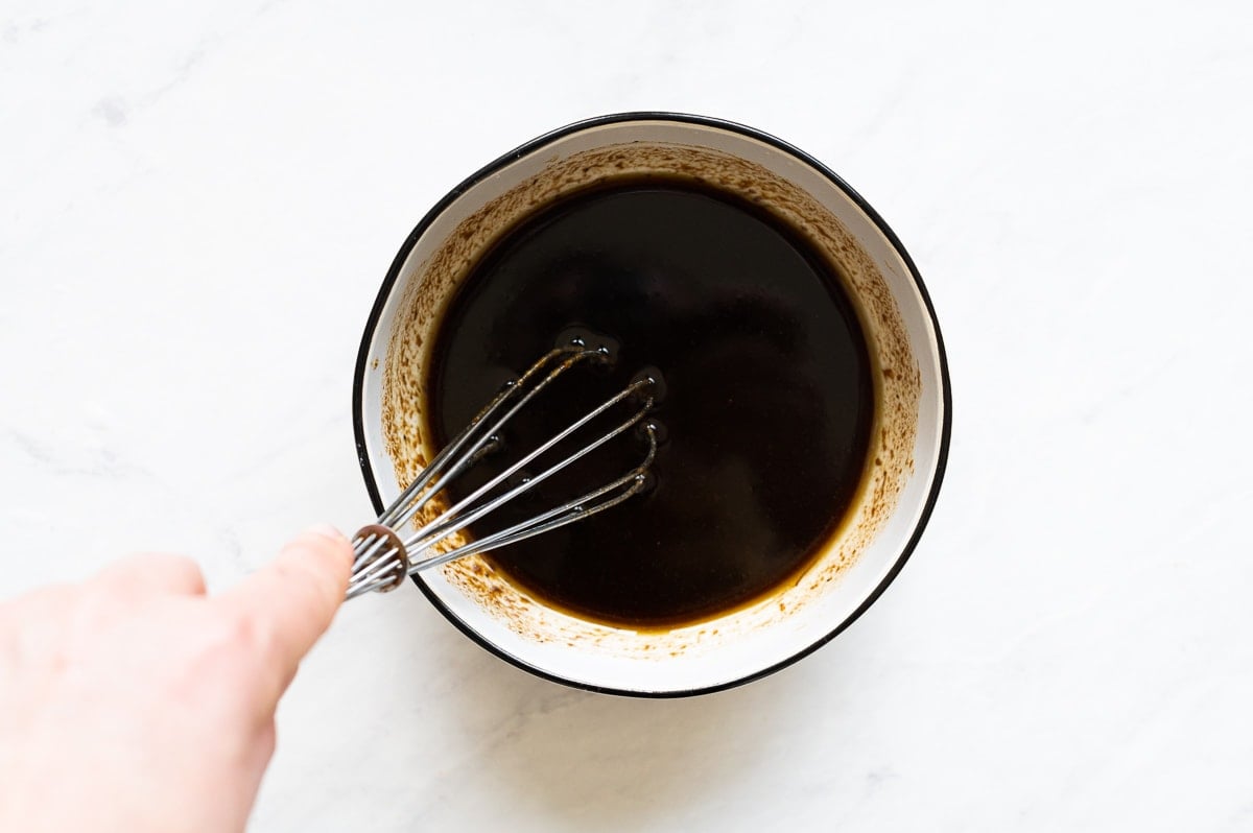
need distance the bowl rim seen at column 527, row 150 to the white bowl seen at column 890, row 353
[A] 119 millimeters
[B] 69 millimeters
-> [A] 119 millimeters
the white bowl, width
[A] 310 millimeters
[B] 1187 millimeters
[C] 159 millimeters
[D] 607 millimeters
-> [C] 159 millimeters
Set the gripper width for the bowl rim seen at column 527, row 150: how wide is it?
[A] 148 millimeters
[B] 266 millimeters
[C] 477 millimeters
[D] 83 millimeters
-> [A] 148 millimeters
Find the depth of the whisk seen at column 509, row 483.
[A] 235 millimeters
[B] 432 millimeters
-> [B] 432 millimeters
